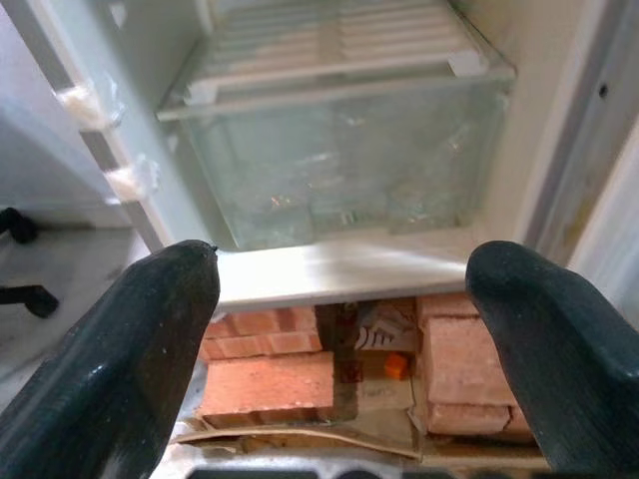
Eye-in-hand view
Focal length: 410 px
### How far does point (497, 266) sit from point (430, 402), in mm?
503mm

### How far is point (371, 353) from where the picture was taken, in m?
0.71m

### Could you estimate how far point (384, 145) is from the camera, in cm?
48cm

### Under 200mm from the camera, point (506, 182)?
no

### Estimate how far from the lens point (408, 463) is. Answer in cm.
59cm

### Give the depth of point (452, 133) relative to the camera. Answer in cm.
47cm

